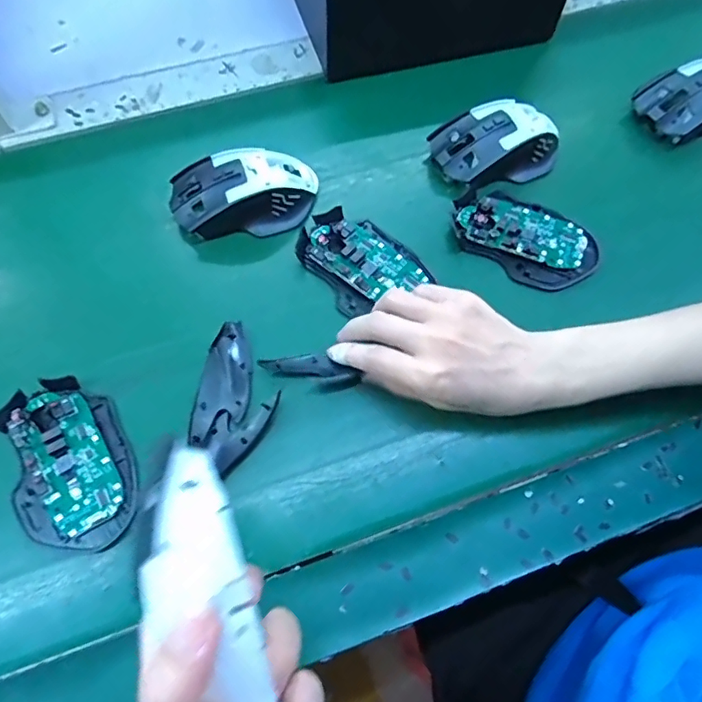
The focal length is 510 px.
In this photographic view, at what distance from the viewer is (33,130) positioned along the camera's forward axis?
1.465 ft

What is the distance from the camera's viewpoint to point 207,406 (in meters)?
0.34

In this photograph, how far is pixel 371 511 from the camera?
33.2 cm

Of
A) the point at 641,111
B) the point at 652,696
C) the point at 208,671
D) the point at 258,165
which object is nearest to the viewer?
the point at 208,671

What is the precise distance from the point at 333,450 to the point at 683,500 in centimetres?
23.0

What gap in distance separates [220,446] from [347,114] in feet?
1.11

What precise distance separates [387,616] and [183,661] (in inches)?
6.84

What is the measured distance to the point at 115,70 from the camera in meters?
0.49

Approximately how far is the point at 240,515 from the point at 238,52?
431mm

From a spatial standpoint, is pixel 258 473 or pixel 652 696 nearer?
pixel 652 696

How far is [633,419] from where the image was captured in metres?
0.36

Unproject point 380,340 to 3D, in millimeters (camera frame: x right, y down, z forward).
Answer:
(18, -6, 328)

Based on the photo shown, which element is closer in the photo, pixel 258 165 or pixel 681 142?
pixel 258 165

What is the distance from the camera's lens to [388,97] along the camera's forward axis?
489 mm

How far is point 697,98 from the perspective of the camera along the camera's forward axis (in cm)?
44.3

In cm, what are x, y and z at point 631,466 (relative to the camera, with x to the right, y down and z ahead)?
(18.6, 7.7, 34.3)

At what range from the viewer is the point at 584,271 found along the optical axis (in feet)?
1.31

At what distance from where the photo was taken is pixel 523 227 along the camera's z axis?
16.19 inches

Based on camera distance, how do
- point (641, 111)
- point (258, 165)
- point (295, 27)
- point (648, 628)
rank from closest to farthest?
point (648, 628) < point (258, 165) < point (641, 111) < point (295, 27)

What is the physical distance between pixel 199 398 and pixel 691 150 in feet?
1.52

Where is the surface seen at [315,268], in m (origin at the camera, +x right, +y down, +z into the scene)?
(-0.027, -0.062, 0.393)

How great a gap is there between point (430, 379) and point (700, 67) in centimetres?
38.3

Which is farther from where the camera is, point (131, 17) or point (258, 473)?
point (131, 17)
